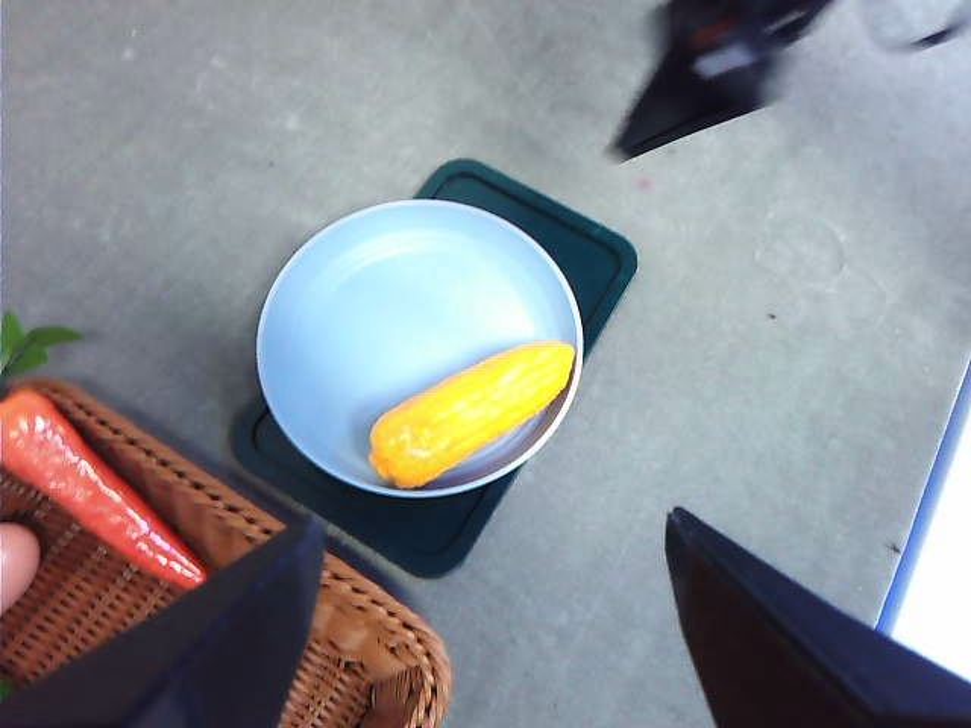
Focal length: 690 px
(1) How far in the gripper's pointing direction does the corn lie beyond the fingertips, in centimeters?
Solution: 26.3
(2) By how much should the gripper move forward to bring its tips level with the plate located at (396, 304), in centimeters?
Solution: 35.3
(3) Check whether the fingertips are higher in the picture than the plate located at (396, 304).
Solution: no
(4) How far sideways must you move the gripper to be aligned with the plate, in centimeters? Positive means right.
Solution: -7.0
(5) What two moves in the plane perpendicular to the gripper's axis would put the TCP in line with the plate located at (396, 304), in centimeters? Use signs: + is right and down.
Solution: [-7.0, 5.6]
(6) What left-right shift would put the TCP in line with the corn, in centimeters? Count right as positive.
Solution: -1.4
